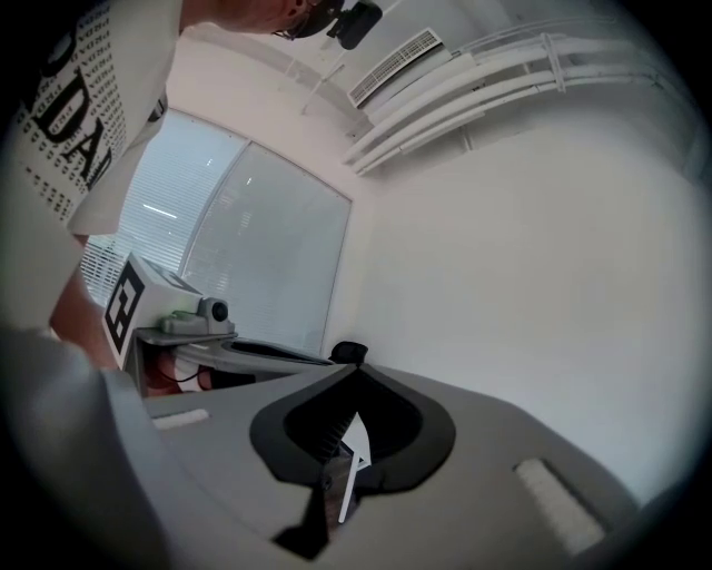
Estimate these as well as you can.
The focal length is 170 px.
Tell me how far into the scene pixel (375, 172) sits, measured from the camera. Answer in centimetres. 184.2 centimetres.
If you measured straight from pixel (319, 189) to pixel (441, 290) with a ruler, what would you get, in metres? 1.278 metres.
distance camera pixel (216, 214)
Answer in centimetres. 86.9 centimetres.
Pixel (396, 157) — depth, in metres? 1.751 metres.
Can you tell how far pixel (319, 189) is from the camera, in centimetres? 136.6 centimetres.
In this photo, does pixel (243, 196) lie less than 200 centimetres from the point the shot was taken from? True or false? True.
